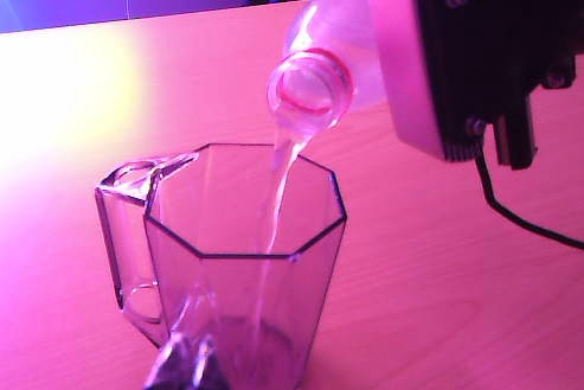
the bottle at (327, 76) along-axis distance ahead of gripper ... 13.8 cm
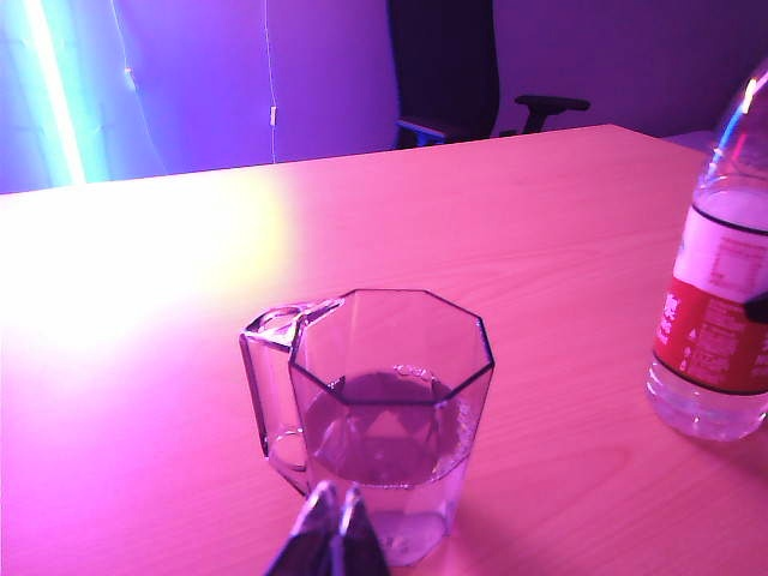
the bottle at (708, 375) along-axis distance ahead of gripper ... 16.3 cm
